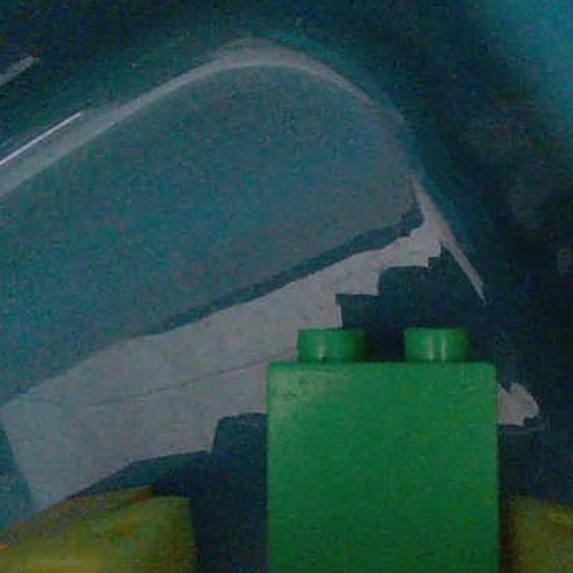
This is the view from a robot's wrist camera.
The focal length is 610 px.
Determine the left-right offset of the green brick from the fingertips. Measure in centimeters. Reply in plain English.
To line the gripper up with the green brick, it needs to move 0.5 cm to the right.

